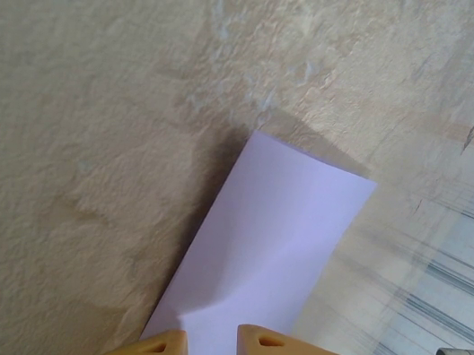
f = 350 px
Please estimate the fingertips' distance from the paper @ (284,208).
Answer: Distance is 0.041 m.
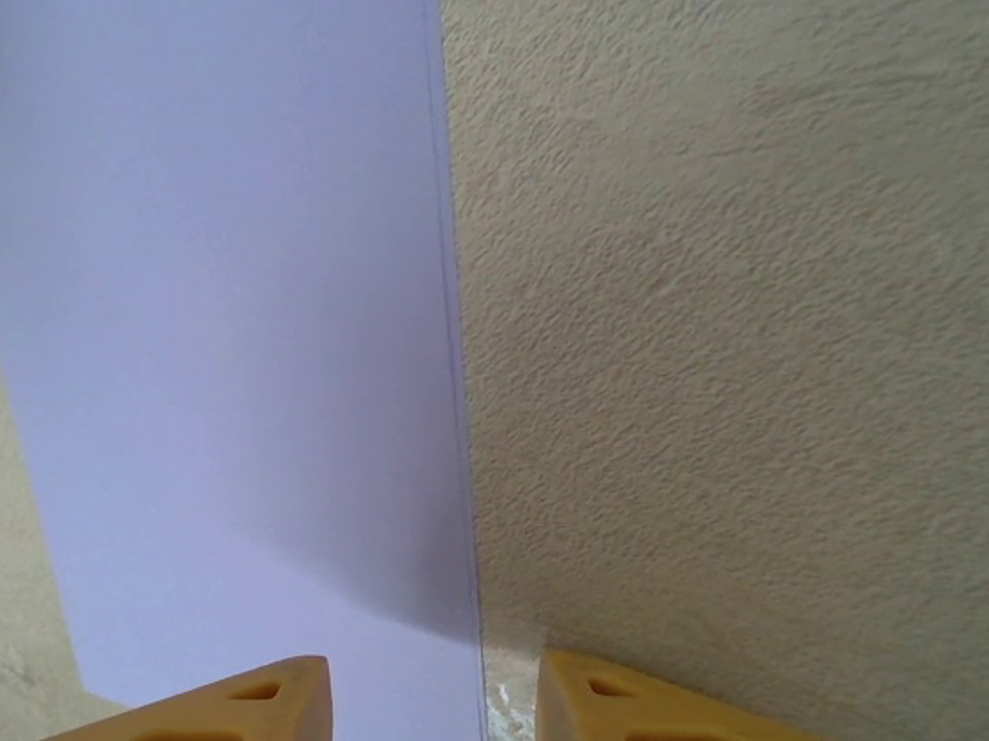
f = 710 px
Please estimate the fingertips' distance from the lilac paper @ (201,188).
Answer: Distance is 0.074 m.
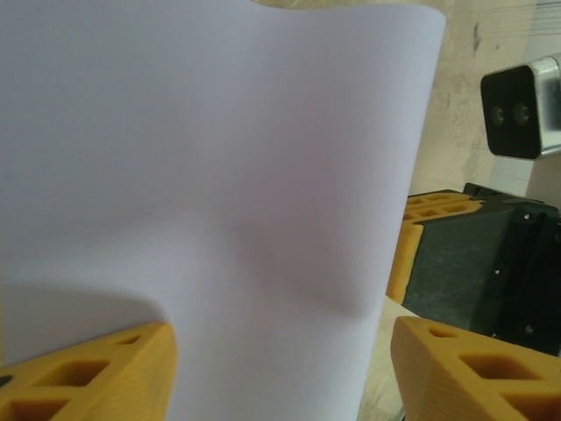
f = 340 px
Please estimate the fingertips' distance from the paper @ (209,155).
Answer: Distance is 0.053 m.
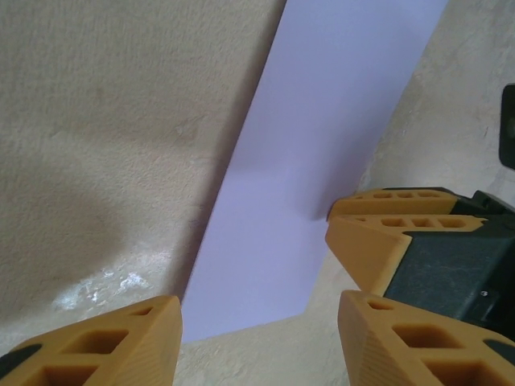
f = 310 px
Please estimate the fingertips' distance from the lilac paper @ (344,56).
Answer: Distance is 0.109 m.
